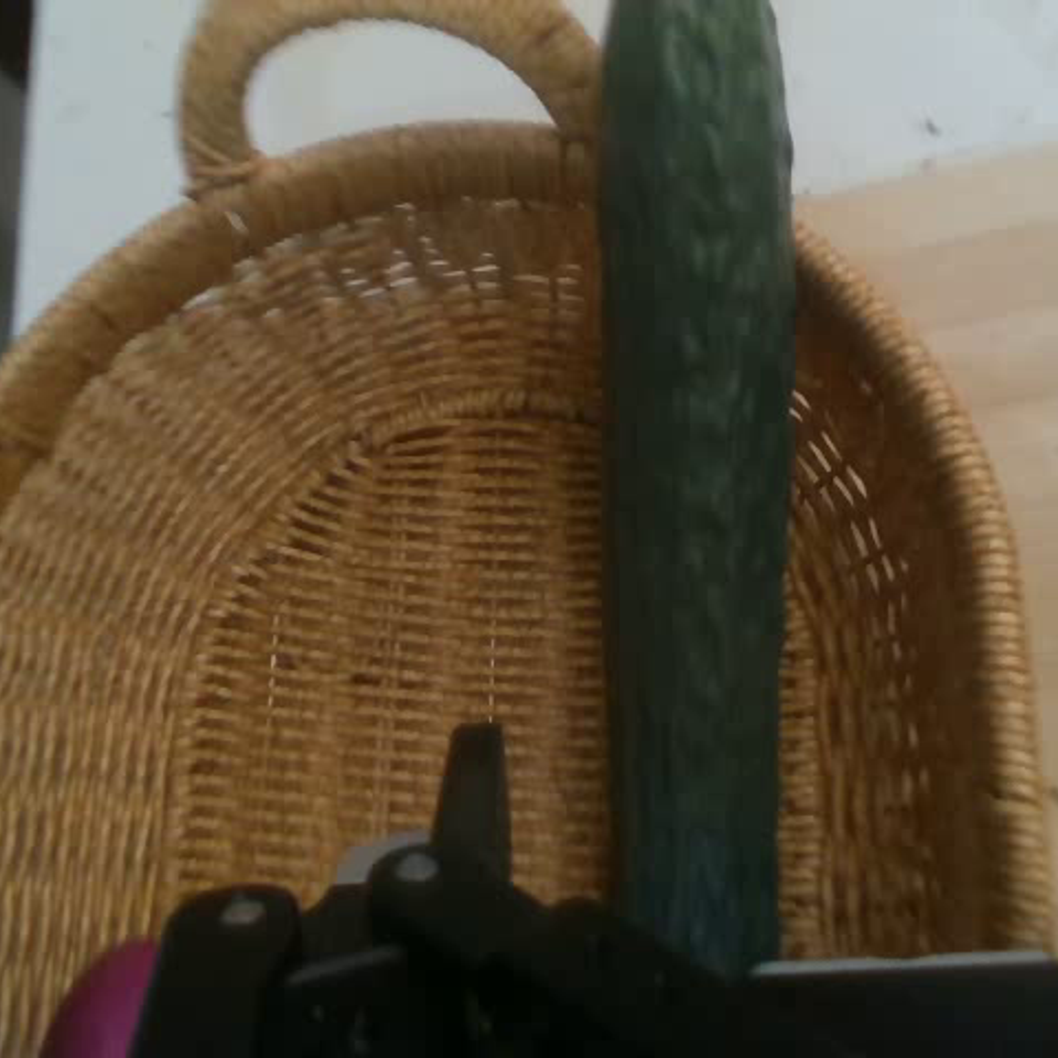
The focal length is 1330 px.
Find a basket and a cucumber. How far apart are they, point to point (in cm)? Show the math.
Basket: pixel (252, 530), depth ~ 37.0 cm
Cucumber: pixel (697, 153), depth ~ 25.0 cm
Difference in the image plane ~ 13.1 cm
Depth difference = 37.0 - 25.0 = 12.0 cm
Total distance = sqrt(difference in the image plane**2 + depth difference**2) = sqrt(13.1**2 + 12.0**2) = 17.8 cm
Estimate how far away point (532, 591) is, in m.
0.347
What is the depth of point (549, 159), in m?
0.308
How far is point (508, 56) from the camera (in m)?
0.285
